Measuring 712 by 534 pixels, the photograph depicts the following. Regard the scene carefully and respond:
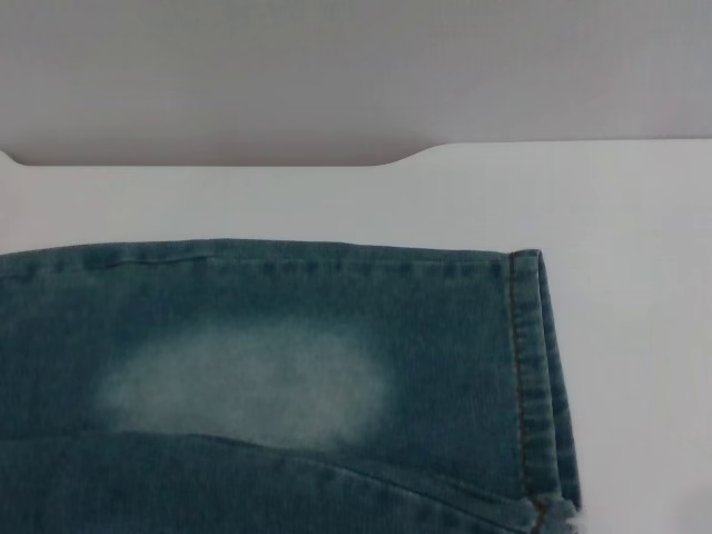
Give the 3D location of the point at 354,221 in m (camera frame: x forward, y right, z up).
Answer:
(0.466, -0.007, 0.033)

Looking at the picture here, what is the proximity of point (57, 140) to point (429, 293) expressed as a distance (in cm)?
36.6

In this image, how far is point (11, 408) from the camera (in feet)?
1.291

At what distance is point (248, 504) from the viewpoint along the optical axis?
12.97 inches

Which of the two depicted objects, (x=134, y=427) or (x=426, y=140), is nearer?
(x=134, y=427)

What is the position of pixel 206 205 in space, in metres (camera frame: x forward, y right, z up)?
(0.504, -0.118, 0.048)

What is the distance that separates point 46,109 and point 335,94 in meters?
0.245

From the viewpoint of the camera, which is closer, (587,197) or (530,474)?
(530,474)

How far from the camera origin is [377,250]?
1.455 feet

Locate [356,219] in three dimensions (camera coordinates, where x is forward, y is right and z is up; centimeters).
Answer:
(46.8, -0.5, 3.4)

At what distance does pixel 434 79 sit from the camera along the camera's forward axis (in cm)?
46.4

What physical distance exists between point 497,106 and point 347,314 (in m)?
0.186

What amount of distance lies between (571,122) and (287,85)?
0.667 feet

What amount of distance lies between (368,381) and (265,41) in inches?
9.55

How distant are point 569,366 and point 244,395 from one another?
182 millimetres

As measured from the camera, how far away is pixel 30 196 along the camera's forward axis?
54.7cm

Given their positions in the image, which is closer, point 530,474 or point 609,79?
point 530,474

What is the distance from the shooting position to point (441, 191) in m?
0.473

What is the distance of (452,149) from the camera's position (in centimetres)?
50.0

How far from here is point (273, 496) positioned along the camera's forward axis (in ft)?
1.080

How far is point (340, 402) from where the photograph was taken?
37.4 cm
